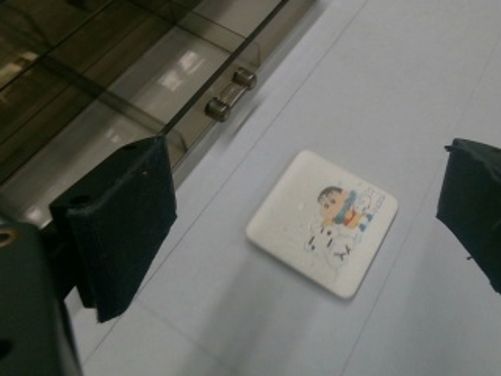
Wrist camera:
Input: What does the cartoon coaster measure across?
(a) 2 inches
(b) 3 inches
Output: (a)
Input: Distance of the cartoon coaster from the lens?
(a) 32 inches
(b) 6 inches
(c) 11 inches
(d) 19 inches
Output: (b)
